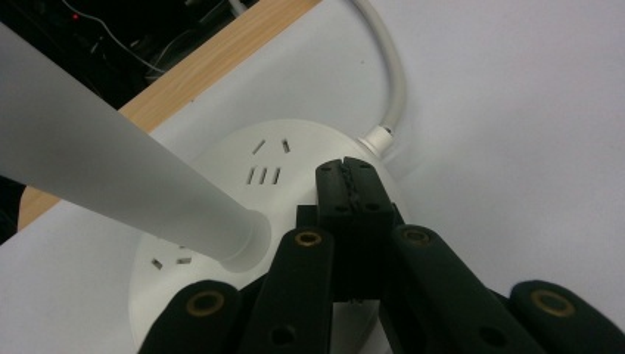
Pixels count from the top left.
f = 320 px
Q: The surface at (582,146) and the surface at (183,145): distance?
Options: 0.140 m | 0.317 m | 0.210 m
A: 0.210 m
Q: Figure out the depth difference between the surface at (582,146) and the closer surface at (354,266)
Options: 0.042 m | 0.174 m | 0.020 m | 0.085 m
A: 0.042 m
Q: dist the surface at (58,22) to the surface at (354,266)?
Options: 0.907 m | 1.712 m
A: 1.712 m
Q: Estimate the distance from the camera to the surface at (183,149).
Options: 0.047 m | 0.100 m | 0.212 m | 0.022 m
A: 0.212 m
Q: Please identify which of the surface at (24,180) and the surface at (183,145) is nearest the camera.
Options: the surface at (24,180) | the surface at (183,145)
A: the surface at (24,180)
